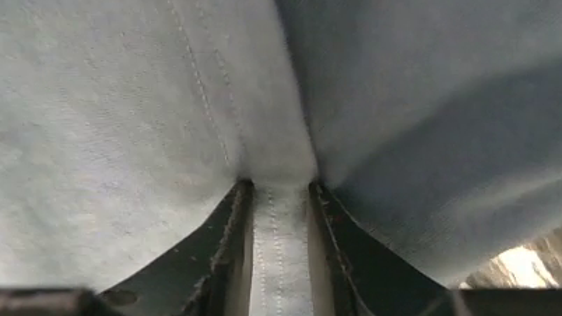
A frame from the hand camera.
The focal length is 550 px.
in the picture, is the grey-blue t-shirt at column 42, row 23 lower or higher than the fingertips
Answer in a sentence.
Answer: In the picture, the grey-blue t-shirt at column 42, row 23 appears higher than the fingertips.
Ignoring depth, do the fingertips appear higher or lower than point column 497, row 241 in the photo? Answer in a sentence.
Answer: The fingertips are higher in the photo.
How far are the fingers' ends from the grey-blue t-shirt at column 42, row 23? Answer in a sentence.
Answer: Distance is 0.075 metres.
